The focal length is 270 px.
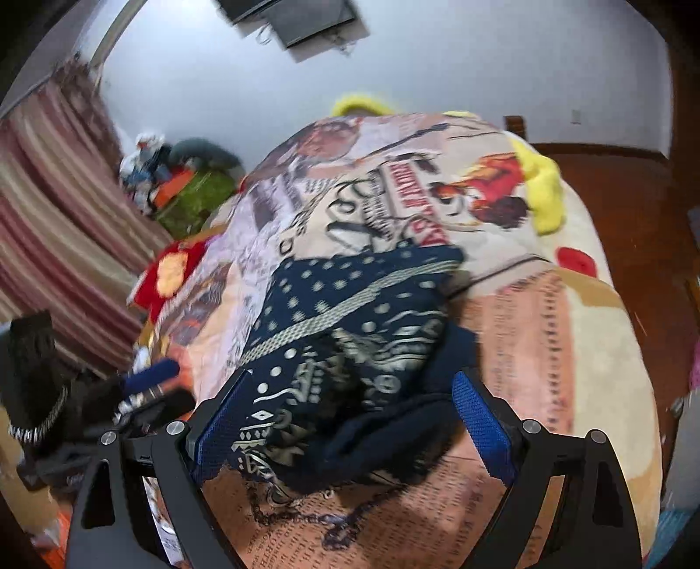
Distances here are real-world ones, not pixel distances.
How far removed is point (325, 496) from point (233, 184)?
1.978 m

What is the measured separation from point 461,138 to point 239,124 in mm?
1477

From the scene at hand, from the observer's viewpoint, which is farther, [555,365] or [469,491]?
[555,365]

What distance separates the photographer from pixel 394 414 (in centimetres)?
16.9

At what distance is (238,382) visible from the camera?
0.324 feet

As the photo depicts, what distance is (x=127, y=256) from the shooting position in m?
1.361

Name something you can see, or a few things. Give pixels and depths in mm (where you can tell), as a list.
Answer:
- striped curtain [57,228]
- bedspread [547,350]: 184 mm
- red cushion [171,272]: 658 mm

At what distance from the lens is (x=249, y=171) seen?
63.94 inches

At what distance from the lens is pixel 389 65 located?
3.158 feet

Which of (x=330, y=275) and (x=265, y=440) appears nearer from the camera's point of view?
(x=265, y=440)

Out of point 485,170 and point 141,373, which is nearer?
point 141,373

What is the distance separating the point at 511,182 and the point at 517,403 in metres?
0.325

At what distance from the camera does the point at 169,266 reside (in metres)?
0.666

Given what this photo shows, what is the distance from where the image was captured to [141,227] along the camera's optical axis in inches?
55.34

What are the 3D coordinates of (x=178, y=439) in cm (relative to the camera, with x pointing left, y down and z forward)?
(5.4, 4.5, 6.1)

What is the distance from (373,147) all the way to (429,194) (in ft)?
1.004

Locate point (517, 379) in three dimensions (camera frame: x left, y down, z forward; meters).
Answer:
(-0.139, 0.071, 0.188)

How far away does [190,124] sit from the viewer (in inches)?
50.47
